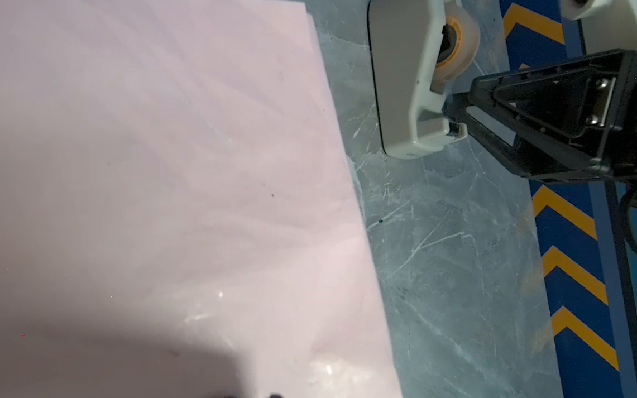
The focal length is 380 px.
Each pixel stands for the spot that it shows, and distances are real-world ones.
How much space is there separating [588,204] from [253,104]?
1.958ft

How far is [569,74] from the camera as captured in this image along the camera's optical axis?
0.265 metres

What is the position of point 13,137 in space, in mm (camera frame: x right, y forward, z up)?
(-58, 63, 11)

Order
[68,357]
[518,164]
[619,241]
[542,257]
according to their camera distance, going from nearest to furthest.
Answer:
[68,357] < [518,164] < [619,241] < [542,257]

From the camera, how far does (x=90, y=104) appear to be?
0.241ft

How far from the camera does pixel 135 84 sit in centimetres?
8.2

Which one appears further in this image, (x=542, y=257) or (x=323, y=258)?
(x=542, y=257)

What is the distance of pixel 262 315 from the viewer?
101mm

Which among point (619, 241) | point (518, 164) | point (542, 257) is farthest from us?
point (542, 257)

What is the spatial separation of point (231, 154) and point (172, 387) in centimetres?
5.6

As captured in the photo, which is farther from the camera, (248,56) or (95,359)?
(248,56)

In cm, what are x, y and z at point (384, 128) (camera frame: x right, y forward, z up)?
(4.6, 30.0, 5.0)

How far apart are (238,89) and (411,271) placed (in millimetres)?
242

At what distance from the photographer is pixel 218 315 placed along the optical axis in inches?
3.57

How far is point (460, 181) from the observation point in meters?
0.399

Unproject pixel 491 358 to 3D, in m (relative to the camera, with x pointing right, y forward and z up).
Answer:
(0.167, 0.409, -0.150)

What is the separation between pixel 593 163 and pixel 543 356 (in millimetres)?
356

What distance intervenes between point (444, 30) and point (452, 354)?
0.811 ft

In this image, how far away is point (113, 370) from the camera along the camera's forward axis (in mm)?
71

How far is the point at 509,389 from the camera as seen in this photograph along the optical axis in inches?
17.21

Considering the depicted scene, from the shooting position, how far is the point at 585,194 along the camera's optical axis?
57.6cm

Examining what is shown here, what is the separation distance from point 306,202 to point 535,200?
58.3cm

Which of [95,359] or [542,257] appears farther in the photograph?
[542,257]
